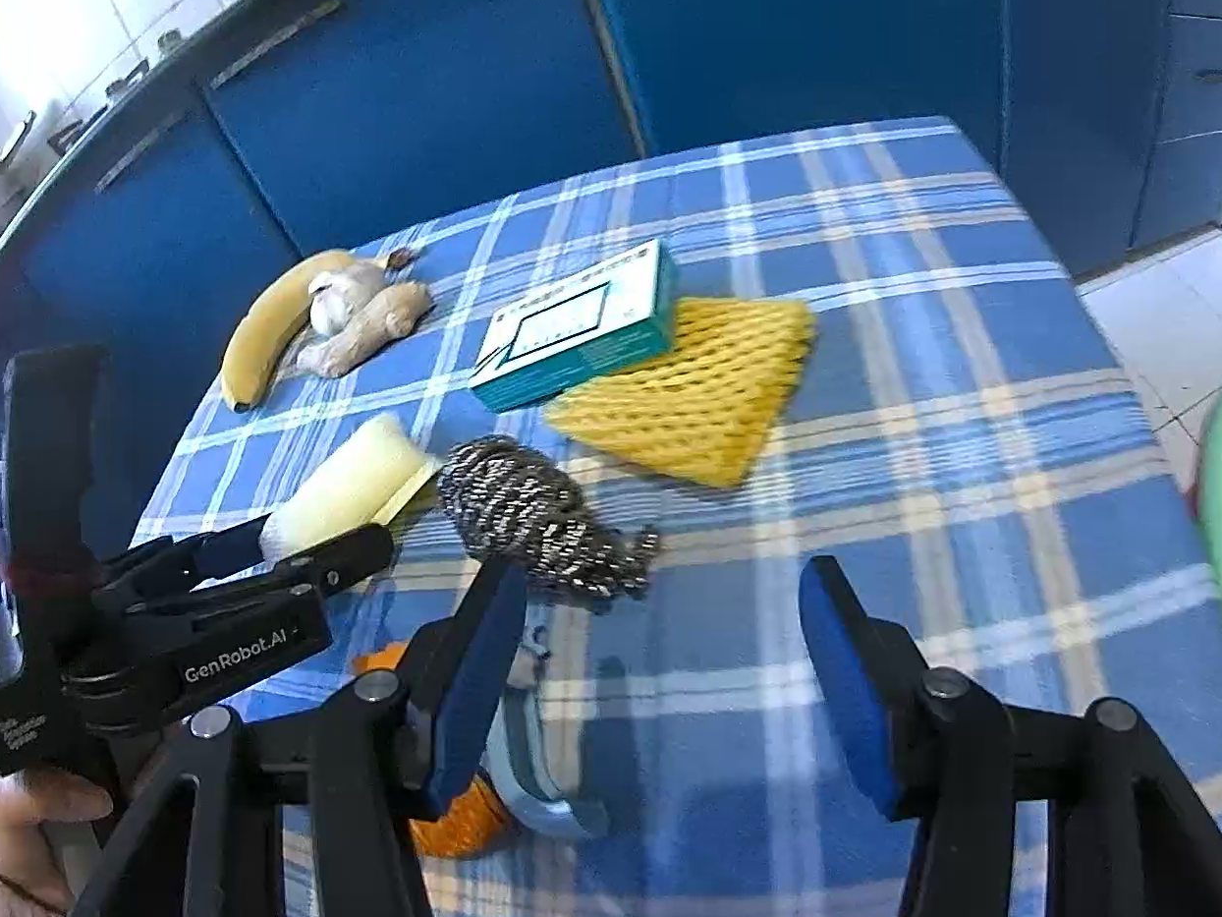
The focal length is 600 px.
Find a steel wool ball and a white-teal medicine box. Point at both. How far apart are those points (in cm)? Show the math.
Steel wool ball: pixel (540, 514), depth ≈ 17.6 cm
White-teal medicine box: pixel (580, 327), depth ≈ 23.0 cm
Difference in the image plane ≈ 6.3 cm
Depth difference = 23.0 - 17.6 = 5.4 cm
Straight-line distance = sqrt(difference in the image plane^2 + depth difference^2) = sqrt(6.3^2 + 5.4^2) = 8.3 cm
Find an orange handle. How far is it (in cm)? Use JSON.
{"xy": [463, 827], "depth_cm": 12.8}
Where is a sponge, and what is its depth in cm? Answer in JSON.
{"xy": [359, 485], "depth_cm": 21.8}
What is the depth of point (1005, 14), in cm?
51.8
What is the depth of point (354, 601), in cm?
20.9
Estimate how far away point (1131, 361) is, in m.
0.788
